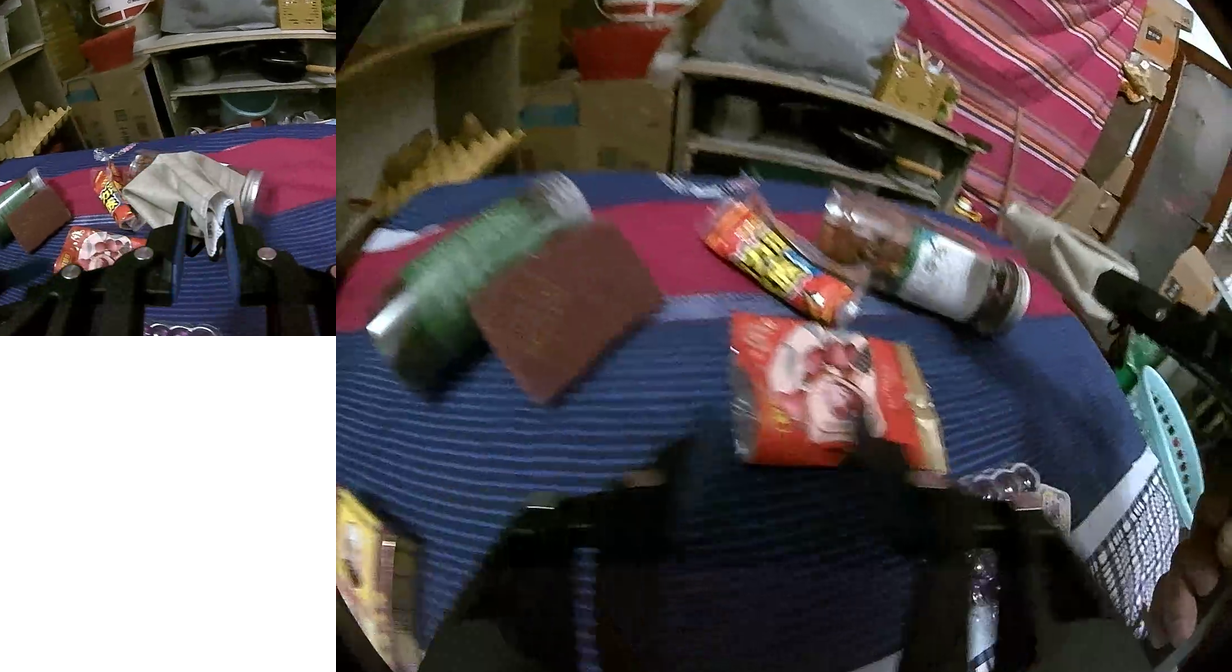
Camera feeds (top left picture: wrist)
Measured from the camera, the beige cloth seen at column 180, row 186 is 0.129 m away.
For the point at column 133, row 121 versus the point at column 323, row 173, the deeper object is the point at column 133, row 121.
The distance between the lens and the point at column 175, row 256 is 0.082 m.
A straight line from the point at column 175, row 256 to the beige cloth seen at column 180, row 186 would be 0.053 m long.
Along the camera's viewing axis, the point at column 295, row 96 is 0.918 m out.
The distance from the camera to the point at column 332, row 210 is 0.189 m.
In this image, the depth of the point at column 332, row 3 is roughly 0.583 m.
